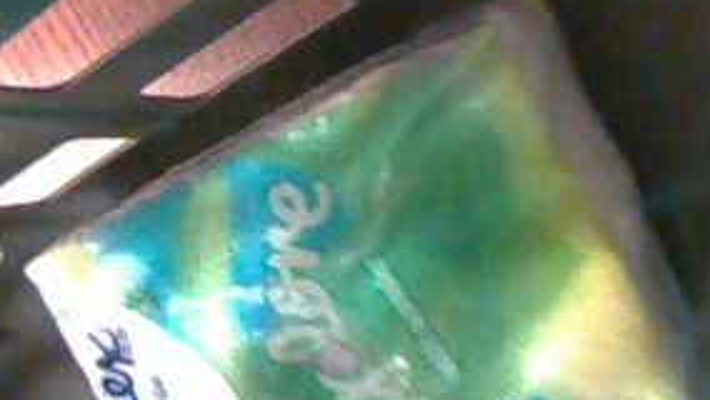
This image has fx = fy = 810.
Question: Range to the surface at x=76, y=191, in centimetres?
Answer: ~12.5 cm

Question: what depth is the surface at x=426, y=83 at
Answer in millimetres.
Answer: ~97 mm

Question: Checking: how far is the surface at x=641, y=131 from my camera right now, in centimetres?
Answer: ~9.6 cm

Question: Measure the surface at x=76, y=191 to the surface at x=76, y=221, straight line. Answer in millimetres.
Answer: ~6 mm

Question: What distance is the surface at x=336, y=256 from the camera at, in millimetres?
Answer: ~107 mm

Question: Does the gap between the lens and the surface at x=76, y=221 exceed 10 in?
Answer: no

